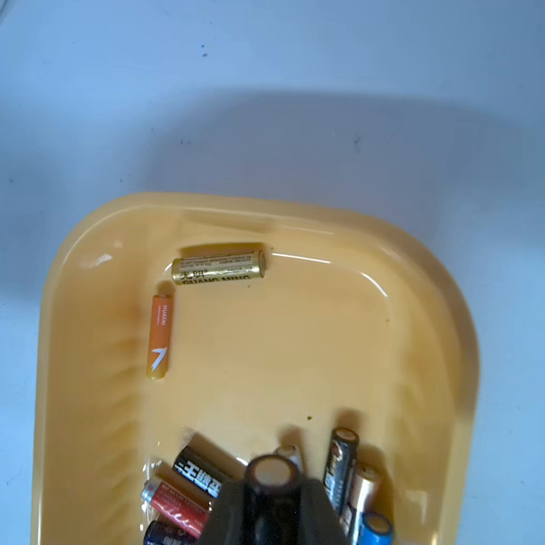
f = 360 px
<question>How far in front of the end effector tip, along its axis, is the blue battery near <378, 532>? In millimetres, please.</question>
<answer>I'd say 42 millimetres.</answer>
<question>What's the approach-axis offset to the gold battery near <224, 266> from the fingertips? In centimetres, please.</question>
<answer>I'd say 10.4 centimetres.</answer>
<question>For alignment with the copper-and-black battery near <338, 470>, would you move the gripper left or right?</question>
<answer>From what I can see, right.</answer>
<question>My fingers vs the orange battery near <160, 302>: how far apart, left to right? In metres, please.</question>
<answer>Roughly 0.057 metres to the left.</answer>
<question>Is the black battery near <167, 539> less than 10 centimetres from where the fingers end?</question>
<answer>Nope.</answer>
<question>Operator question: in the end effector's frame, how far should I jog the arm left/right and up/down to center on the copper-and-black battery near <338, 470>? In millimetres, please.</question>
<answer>It's 36 millimetres to the right and 63 millimetres down.</answer>
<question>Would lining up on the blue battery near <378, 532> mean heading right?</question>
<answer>Yep.</answer>
